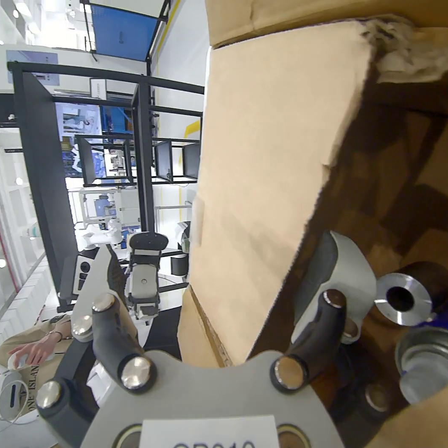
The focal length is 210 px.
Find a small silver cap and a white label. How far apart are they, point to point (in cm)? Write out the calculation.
Small silver cap: at (49, 394), depth: about 6.0 cm
White label: at (243, 431), depth: about 5.3 cm
Gap across the image: about 5.8 cm
Depth gap = 6.0 - 5.3 = 0.7 cm
Straight-line distance = sqrt(gap across the image^2 + depth gap^2) = sqrt(5.8^2 + 0.7^2) = 5.8 cm
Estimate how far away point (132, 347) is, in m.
0.07
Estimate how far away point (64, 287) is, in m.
0.30
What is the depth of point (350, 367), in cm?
7.3
